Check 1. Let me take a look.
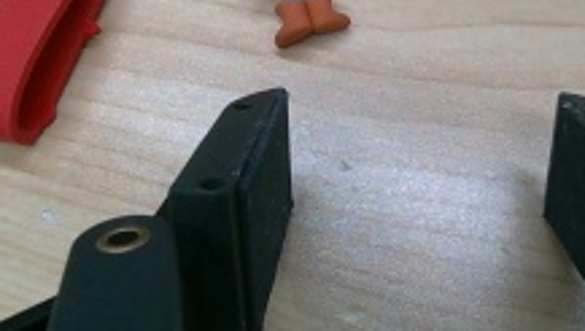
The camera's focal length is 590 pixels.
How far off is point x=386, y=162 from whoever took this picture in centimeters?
About 11.2 centimeters.
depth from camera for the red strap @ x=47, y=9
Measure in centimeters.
Somewhere near 12.0 centimeters.
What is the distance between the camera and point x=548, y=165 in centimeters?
Around 9.8 centimeters.
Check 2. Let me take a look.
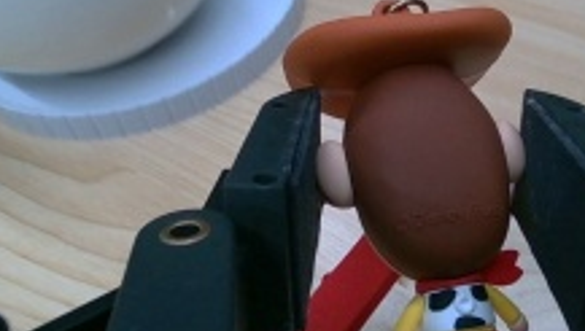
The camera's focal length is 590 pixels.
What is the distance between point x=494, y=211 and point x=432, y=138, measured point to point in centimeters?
Estimated: 1.5 centimeters.
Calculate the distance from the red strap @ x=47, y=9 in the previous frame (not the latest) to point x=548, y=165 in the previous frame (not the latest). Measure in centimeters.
Roughly 10.0 centimeters in a straight line.
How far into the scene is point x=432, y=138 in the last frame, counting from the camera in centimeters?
The depth is 9.4 centimeters.
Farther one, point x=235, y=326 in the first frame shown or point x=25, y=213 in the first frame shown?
Point x=25, y=213 in the first frame shown lies farther out.
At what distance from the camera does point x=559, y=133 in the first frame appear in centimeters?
8.7 centimeters.
